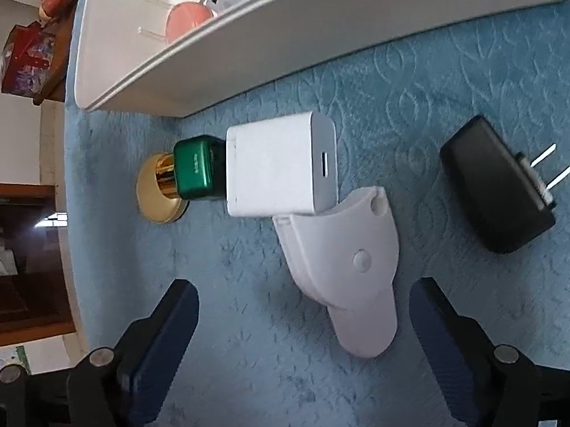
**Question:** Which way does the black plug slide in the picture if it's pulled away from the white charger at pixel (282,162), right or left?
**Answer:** right

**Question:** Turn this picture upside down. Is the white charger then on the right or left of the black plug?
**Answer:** right

